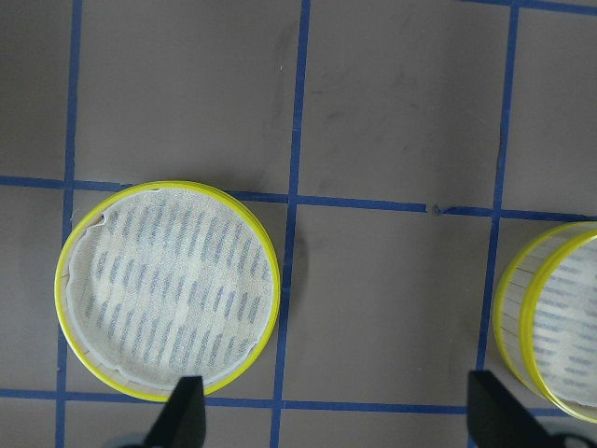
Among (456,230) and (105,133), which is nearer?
(105,133)

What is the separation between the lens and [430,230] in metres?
0.503

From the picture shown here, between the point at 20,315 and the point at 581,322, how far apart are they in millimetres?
642

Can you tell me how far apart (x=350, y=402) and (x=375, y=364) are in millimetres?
55

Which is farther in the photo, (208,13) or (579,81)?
(579,81)

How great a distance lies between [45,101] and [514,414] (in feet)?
1.695

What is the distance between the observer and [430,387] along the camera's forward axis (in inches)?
20.38

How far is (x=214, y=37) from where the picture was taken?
0.471 meters

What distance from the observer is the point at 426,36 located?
0.486 meters

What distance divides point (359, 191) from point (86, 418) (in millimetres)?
407

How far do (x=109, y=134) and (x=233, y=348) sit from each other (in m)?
0.269

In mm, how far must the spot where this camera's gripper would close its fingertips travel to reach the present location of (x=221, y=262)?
319

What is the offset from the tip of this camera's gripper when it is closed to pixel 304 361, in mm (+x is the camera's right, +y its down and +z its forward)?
(-10, 104, 344)

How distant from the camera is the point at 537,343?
50.1 cm

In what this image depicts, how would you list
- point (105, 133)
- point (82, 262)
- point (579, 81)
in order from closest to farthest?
point (82, 262) < point (105, 133) < point (579, 81)

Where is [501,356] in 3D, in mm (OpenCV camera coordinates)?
(238, 163, 519)

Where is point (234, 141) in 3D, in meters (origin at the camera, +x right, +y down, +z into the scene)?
(-0.077, -0.089, 0.480)

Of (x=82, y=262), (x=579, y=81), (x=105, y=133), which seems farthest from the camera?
(x=579, y=81)

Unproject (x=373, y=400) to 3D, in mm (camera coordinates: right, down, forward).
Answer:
(83, 214, 513)

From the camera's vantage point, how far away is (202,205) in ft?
1.489

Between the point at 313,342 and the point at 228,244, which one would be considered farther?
the point at 313,342

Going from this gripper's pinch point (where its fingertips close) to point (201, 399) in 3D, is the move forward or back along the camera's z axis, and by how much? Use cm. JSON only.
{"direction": "back", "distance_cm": 2.0}

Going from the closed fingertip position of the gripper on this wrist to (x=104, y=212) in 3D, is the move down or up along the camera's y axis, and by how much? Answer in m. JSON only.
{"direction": "up", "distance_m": 0.069}

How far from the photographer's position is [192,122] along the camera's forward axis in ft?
1.560

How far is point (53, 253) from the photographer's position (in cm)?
47.5

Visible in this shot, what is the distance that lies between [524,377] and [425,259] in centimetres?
17.3

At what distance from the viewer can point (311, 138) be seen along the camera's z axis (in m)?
0.486
